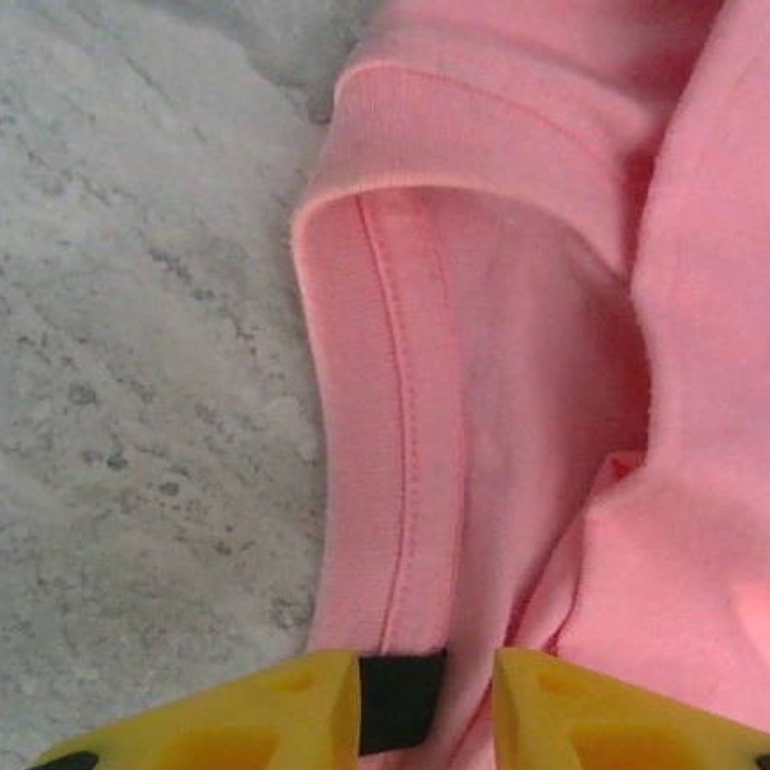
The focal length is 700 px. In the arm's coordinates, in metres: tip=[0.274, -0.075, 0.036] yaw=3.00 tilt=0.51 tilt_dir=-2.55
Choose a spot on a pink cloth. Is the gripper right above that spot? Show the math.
Pink cloth: pixel (606, 231)
Going straight down, the gripper lands at: (378, 631)
Gap right in the picture: about 0.033 m
Gap up in the picture: about 0.062 m
Picture right, in the arm's axes = (cos(yaw), sin(yaw)) = (cos(3.00), sin(3.00)) = (-0.990, 0.141)
Picture up, in the arm's axes = (-sin(yaw), cos(yaw)) = (-0.141, -0.990)
Move = gap right * picture right + gap up * picture up = 0.033 * (-0.990, 0.141) + 0.062 * (-0.141, -0.990) = (-0.041, -0.057) m
Target = tip + move = (0.274, -0.075) + (-0.041, -0.057) = (0.233, -0.132) m
Distance to move = sqrt((-0.041)^2 + (-0.057)^2) = 0.070 m
Lined up (within 0.02 m)? 0.070 >= 0.02, so no
